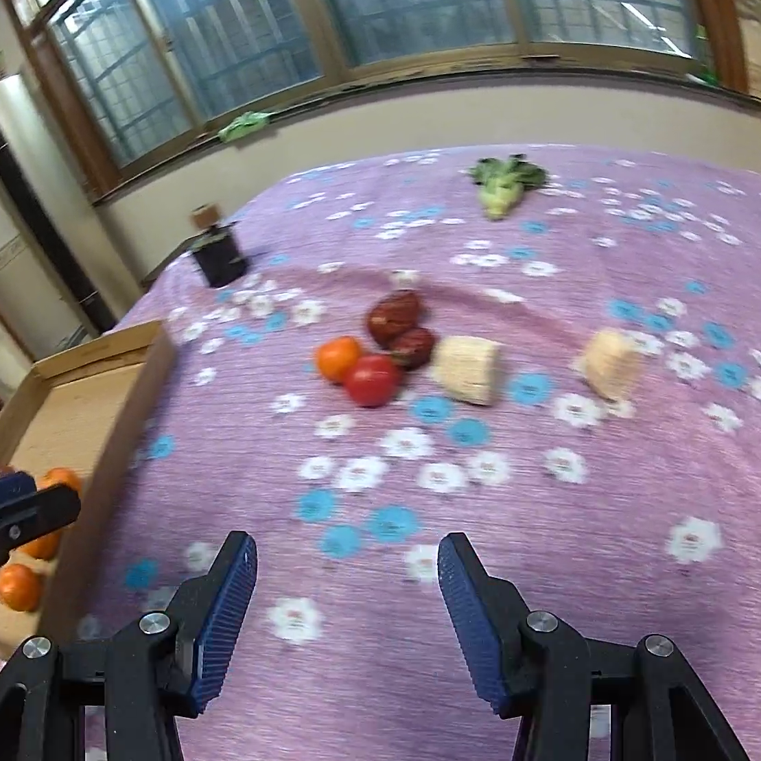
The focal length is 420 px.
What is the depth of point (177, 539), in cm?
22.9
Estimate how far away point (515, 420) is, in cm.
21.0
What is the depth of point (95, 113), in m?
1.391
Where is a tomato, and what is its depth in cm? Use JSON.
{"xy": [372, 379], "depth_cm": 23.5}
